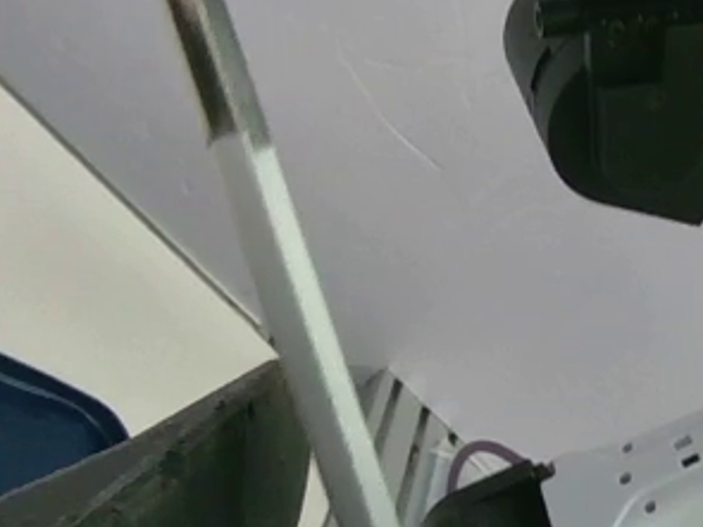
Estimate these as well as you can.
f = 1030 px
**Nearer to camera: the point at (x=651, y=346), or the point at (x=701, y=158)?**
point at (x=701, y=158)

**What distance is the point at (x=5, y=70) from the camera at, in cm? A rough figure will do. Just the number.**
75

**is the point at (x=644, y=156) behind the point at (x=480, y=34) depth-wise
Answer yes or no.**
no

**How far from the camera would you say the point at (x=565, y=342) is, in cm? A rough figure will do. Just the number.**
75

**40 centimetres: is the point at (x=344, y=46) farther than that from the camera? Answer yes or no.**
yes

